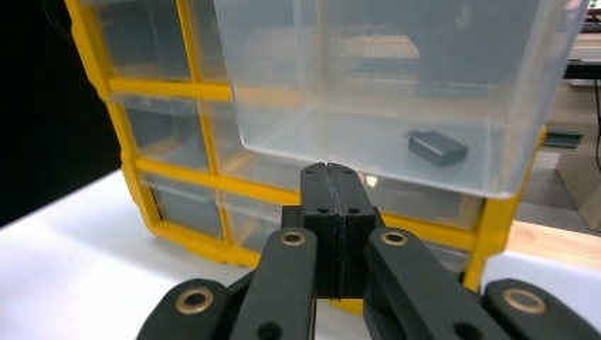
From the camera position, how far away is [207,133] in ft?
0.965

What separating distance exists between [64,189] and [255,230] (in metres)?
1.359

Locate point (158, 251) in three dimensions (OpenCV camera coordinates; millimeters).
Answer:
(-184, 106, 398)

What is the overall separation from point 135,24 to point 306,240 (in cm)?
29.7

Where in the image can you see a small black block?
[437,148]

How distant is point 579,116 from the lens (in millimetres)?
1141

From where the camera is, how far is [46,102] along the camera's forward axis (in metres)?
1.176

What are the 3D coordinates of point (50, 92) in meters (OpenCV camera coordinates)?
(-0.964, -0.299, 1.181)

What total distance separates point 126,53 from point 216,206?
0.178 m

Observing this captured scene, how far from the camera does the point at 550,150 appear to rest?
1.236 metres

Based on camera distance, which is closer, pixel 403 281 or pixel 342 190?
pixel 403 281

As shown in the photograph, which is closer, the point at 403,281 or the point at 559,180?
the point at 403,281

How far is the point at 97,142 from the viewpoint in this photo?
137.8 cm

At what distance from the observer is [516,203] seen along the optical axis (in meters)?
0.193

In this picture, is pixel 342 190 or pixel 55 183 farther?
pixel 55 183

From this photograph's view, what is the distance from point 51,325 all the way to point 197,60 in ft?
0.996

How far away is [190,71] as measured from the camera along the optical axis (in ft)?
0.896

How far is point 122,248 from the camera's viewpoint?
0.408m
